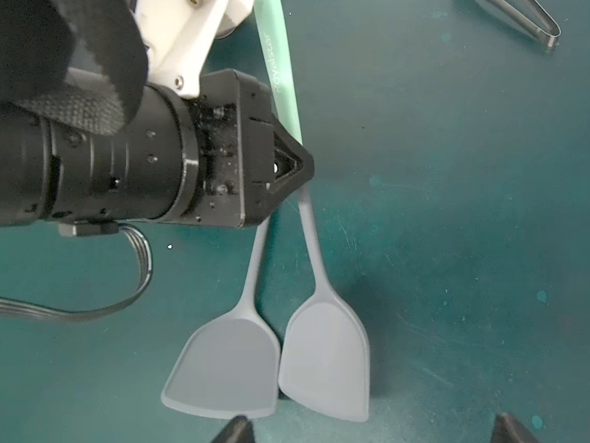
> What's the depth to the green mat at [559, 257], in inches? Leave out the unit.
11.7
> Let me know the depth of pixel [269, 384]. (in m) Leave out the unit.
0.334
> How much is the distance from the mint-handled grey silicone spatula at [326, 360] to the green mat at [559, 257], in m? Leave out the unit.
0.248
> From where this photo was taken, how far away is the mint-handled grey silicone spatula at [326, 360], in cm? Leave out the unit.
33.0
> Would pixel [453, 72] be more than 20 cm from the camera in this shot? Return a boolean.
True
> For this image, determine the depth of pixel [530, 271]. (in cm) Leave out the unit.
30.3
